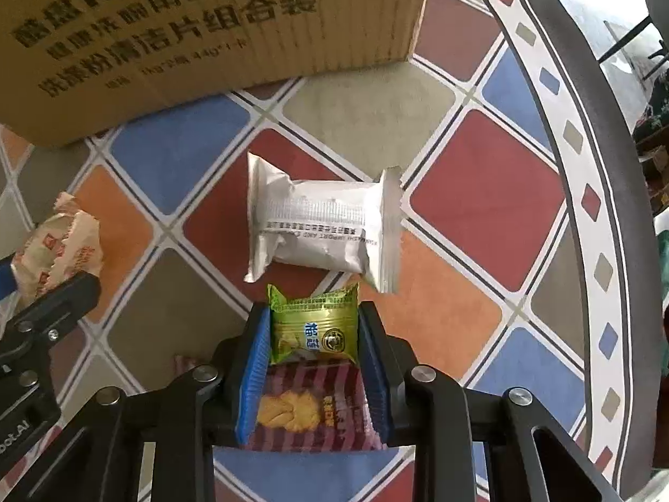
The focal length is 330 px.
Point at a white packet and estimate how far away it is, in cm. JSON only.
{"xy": [339, 226], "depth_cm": 11.7}
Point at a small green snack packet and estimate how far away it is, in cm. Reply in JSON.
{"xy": [321, 323], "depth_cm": 10.6}
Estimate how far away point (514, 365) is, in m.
0.121
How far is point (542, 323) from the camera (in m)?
0.124
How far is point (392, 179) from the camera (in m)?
0.128
